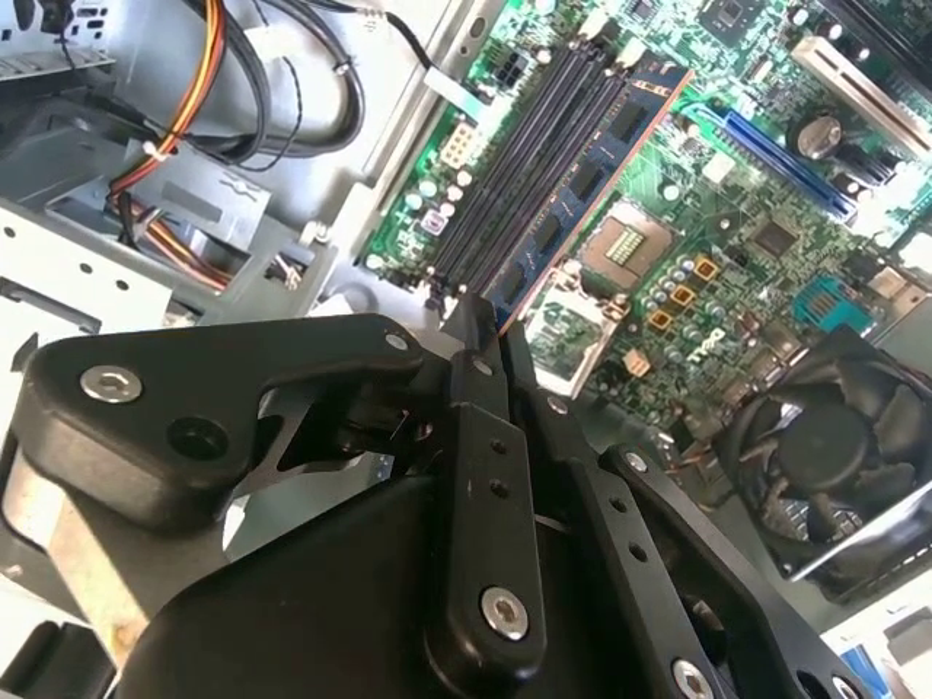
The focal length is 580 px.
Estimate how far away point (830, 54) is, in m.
0.249
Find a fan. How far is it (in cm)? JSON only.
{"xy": [826, 450], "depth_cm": 25.7}
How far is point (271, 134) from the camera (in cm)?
28.1
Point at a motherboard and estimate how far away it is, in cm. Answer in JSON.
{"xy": [685, 185], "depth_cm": 29.4}
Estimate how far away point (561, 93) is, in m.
0.266
